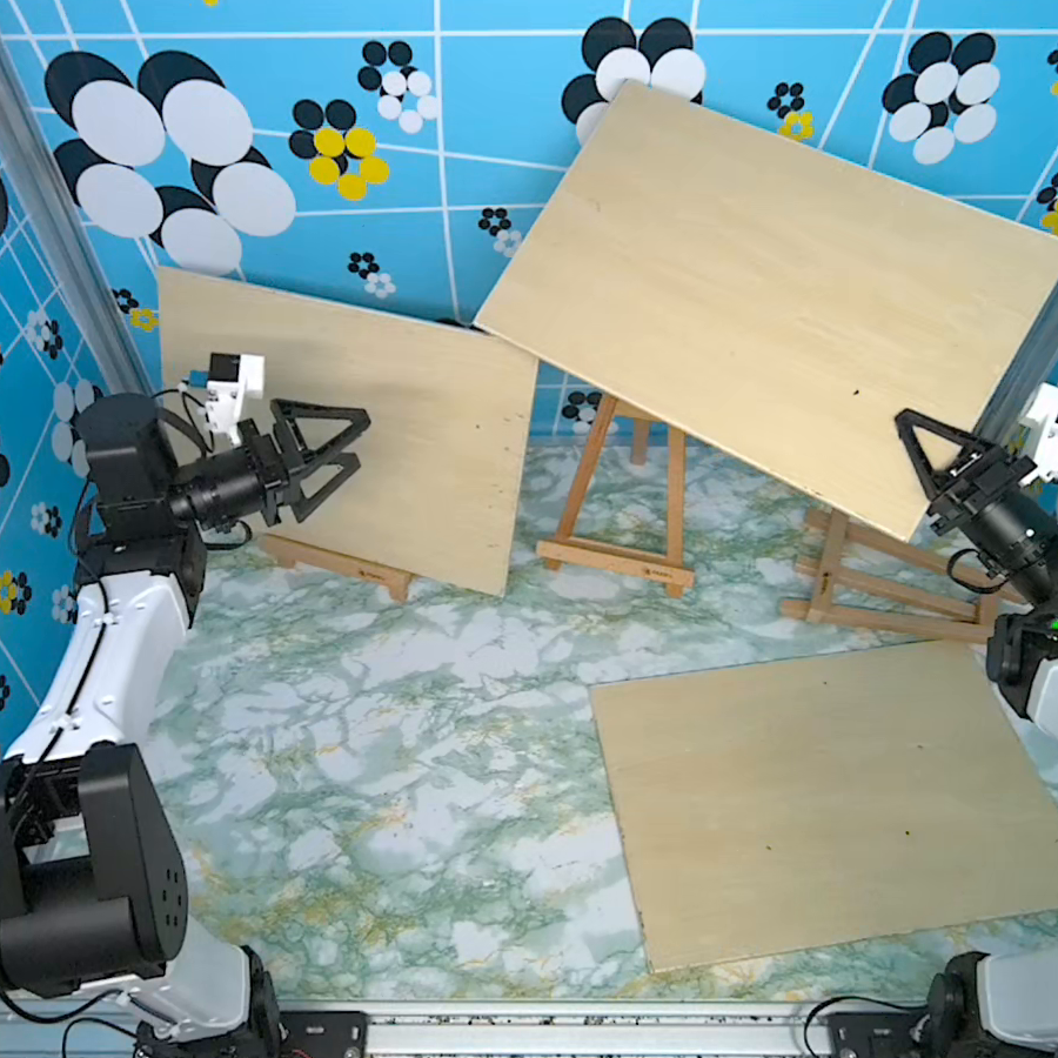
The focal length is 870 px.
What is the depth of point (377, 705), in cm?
97.5
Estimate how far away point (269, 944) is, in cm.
81.6
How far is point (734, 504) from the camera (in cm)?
115.9
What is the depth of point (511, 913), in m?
0.84
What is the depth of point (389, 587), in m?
1.04
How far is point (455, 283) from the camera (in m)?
1.08
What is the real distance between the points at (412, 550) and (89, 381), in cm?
48.6
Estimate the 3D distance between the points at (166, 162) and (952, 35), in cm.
82.7
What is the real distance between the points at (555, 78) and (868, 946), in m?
0.91
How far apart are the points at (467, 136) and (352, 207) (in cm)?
15.6
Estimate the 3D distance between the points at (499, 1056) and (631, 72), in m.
0.95
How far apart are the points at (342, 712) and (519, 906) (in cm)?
28.7
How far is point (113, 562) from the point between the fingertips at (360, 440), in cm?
23.3
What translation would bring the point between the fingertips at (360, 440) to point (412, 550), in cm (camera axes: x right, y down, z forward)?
1.9, 10.6, 22.3
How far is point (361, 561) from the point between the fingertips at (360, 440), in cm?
28.4
